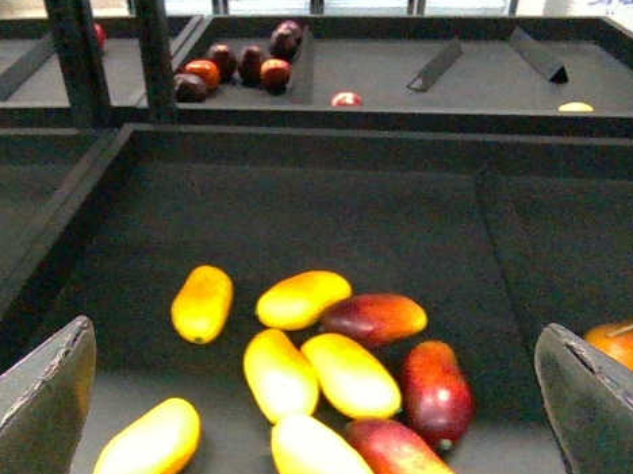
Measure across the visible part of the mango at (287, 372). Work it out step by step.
Physical size ≈ 6.5 cm
Edge pixels: (250, 391), (308, 362)
Size in pixels = √((308 - 250)² + (391 - 362)²) = 65 px
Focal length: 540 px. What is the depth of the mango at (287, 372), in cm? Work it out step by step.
Depth = focal length · physical size / size in pixels = 540 · 6.5 / 65 = 54.0 cm
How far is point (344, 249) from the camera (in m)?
0.77
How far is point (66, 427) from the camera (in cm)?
8.7
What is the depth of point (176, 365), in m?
0.60
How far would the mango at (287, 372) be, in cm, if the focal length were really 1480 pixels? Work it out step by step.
Depth = focal length · physical size / size in pixels = 1480 · 6.5 / 65 = 148.0 cm
